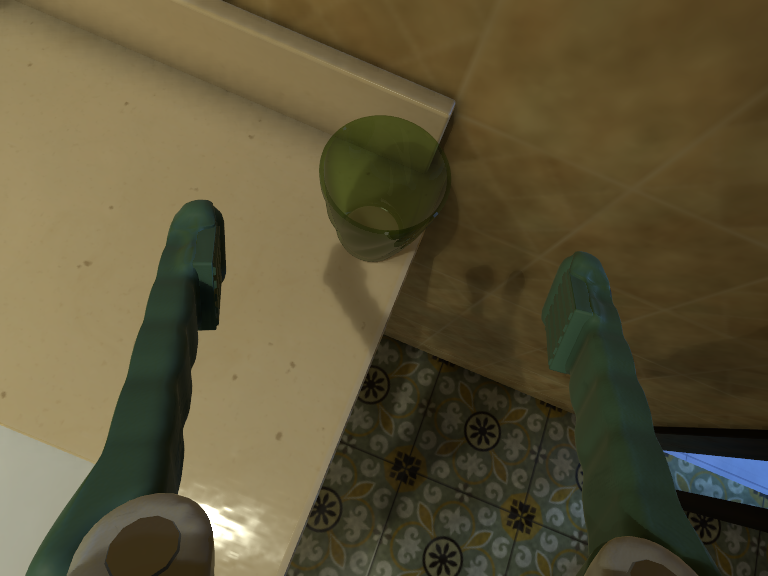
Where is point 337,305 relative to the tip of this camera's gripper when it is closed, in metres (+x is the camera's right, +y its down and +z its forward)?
(-0.040, 0.024, 0.186)

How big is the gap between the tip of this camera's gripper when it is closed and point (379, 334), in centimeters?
19.0

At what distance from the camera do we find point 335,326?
0.357m

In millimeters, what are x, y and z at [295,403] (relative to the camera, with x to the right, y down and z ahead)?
(-66, 86, 338)

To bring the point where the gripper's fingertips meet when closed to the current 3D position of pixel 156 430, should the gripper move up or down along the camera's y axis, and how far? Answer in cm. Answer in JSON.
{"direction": "down", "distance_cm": 3.6}

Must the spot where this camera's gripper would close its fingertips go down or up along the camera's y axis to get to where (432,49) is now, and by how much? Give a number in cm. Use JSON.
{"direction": "up", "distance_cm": 14.8}

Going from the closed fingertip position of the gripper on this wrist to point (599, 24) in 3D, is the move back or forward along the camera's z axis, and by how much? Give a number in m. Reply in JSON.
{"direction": "forward", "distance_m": 0.067}

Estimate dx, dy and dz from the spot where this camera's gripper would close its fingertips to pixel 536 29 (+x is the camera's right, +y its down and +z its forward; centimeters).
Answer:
(8.4, -13.8, 8.3)

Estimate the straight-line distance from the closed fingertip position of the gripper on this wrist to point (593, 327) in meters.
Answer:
0.075

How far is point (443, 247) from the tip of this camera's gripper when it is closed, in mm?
397

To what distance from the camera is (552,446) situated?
1.135m

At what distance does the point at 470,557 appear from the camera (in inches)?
41.06

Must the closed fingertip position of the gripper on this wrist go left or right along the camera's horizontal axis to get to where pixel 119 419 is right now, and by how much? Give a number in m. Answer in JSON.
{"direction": "left", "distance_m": 0.052}

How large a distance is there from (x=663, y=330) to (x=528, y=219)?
25.1 cm

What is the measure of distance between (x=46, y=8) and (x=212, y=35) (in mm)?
177

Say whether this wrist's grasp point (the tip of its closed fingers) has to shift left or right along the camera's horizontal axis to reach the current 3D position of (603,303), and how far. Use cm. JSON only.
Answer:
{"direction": "right", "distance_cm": 7.0}

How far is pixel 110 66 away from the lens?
0.394m

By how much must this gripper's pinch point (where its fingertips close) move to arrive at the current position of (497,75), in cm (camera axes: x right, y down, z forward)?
(7.2, -13.0, 12.2)

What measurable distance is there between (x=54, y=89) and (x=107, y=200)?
0.375ft

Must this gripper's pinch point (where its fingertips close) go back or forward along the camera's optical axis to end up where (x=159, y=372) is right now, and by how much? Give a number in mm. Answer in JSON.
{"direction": "back", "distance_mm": 80}
